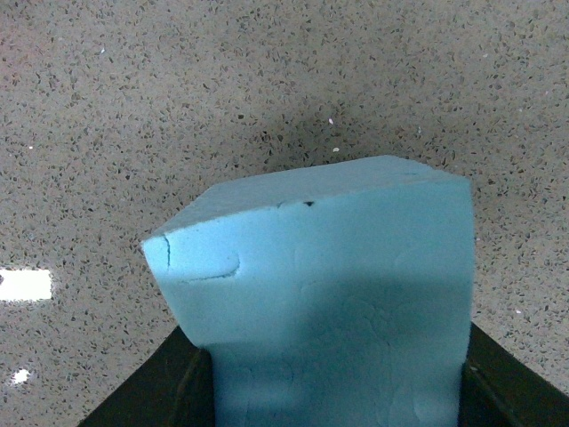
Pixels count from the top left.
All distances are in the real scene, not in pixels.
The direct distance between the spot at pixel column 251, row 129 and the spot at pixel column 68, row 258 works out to 13 centimetres.
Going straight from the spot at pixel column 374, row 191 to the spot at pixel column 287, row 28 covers 16 centimetres.
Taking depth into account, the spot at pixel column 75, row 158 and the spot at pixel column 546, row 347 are 29 centimetres apart.
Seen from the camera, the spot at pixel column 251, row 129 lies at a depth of 20 centimetres.
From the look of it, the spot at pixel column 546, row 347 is 20 centimetres from the camera.
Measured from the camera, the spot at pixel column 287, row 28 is 19 centimetres away.
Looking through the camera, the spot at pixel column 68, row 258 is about 20 centimetres away.
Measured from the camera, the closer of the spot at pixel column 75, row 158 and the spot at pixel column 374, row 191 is the spot at pixel column 374, row 191.
